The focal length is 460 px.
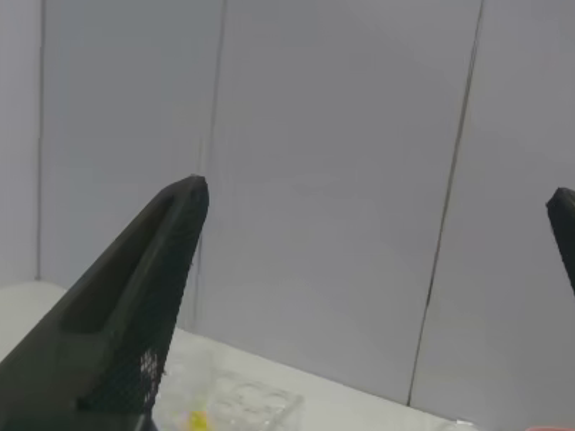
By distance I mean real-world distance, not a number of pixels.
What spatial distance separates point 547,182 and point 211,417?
0.502m

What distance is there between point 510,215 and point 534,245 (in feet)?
0.163

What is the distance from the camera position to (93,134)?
2.956 feet

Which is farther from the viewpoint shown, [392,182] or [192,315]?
[192,315]

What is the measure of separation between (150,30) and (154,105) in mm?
123

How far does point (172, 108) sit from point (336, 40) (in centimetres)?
31.0

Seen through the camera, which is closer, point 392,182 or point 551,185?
point 551,185

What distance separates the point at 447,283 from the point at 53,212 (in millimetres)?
773

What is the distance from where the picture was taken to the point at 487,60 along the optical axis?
1.869 feet

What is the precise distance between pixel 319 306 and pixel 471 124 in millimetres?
357

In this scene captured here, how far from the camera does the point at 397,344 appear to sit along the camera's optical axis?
678mm

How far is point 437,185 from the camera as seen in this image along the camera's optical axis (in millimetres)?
619

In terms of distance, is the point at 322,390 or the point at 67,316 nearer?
the point at 67,316

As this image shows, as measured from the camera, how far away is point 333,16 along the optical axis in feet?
2.139

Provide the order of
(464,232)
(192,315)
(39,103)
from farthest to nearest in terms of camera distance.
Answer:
(39,103) → (192,315) → (464,232)

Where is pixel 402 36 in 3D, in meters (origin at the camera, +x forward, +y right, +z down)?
(0.613, 0.156, -0.243)

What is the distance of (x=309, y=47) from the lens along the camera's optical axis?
675 millimetres

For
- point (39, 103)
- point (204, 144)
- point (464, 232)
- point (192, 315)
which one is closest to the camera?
point (464, 232)

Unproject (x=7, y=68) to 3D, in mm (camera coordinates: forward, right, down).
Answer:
(877, -492, -260)

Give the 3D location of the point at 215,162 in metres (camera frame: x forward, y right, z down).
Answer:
(0.783, -0.116, -0.087)

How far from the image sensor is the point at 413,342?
0.666m

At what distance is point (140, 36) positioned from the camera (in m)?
0.812

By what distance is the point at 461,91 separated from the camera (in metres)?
0.589
